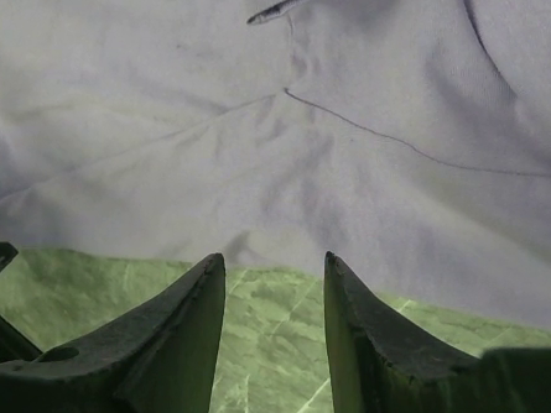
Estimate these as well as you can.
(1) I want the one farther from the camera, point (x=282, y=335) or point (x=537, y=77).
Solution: Point (x=282, y=335).
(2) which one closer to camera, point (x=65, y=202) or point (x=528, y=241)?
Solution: Point (x=528, y=241).
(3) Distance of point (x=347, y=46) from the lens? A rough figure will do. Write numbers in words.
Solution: Twenty centimetres.
